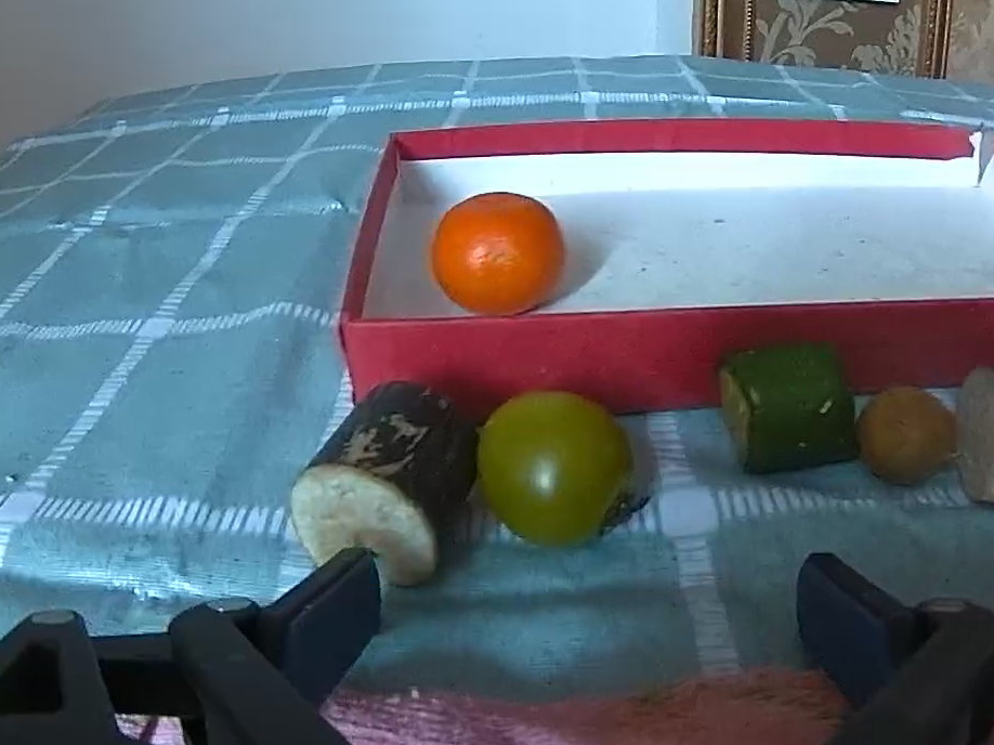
1. If I drag the brown fruit at <905, 435> straight toward the green tomato at <553, 467>, which way does it move in the image, left or right?
left
2. Suppose someone exchanges the positions of the green tomato at <553, 467> and the brown fruit at <905, 435>; where would the brown fruit at <905, 435> sit relative to the green tomato at <553, 467> in the photo, left or right?
left
